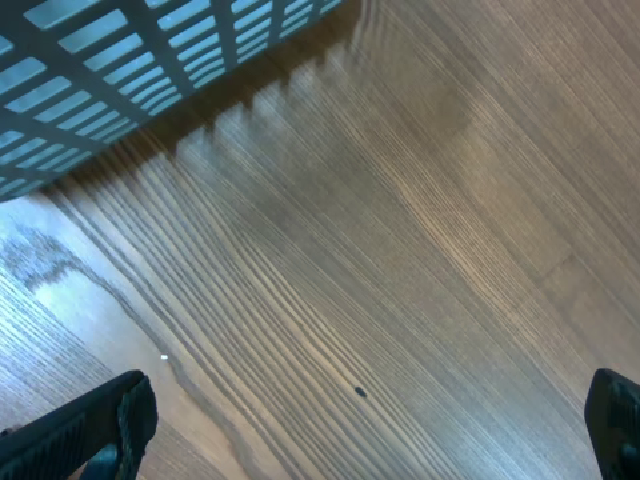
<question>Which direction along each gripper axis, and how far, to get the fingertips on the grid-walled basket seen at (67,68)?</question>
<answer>127 mm to the left, 58 mm up and 122 mm forward</answer>
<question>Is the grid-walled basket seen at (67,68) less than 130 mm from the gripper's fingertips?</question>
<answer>Nope</answer>
